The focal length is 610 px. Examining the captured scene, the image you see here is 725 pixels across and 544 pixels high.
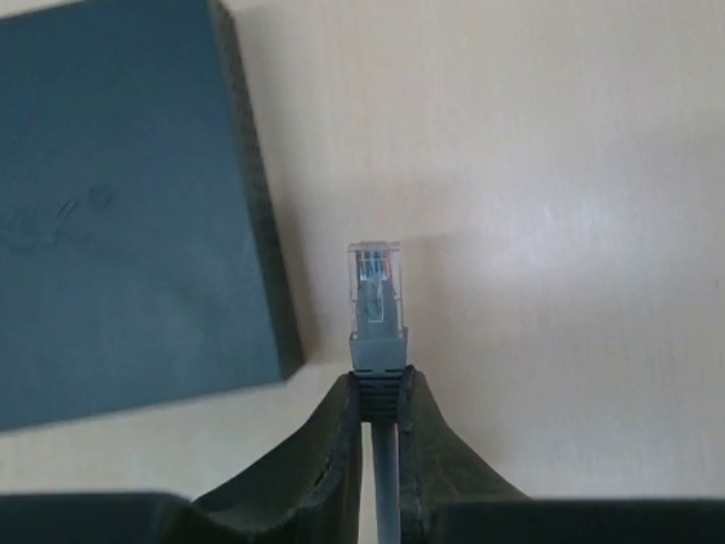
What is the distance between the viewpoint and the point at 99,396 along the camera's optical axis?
15.8cm

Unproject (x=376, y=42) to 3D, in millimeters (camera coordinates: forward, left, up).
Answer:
(176, -4, 65)

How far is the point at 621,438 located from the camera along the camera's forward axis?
170mm

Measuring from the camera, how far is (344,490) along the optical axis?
7.8 cm

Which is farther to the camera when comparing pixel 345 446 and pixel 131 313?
pixel 131 313

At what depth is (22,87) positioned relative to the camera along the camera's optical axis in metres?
0.158

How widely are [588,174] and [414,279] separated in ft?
0.189

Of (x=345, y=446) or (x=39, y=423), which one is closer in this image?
(x=345, y=446)

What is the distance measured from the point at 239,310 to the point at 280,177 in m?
0.045

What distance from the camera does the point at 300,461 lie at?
91mm

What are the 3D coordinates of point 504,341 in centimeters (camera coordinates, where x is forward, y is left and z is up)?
(17.3, -4.1, -2.0)

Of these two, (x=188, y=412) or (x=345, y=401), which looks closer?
(x=345, y=401)

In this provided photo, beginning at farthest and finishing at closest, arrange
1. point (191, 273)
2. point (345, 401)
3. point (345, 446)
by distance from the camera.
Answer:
point (191, 273), point (345, 401), point (345, 446)

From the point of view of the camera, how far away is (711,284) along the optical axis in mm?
168

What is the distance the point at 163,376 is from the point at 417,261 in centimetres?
7.5

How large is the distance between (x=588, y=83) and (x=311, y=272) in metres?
0.095

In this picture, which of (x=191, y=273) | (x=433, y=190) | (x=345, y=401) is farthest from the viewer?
(x=433, y=190)

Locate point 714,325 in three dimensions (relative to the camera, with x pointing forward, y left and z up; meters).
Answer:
(0.168, -0.102, -0.015)

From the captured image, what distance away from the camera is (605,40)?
17.0cm

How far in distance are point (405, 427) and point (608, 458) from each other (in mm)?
96

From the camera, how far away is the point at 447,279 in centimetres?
17.5

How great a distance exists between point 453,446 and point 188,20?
120 millimetres

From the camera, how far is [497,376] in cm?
17.4
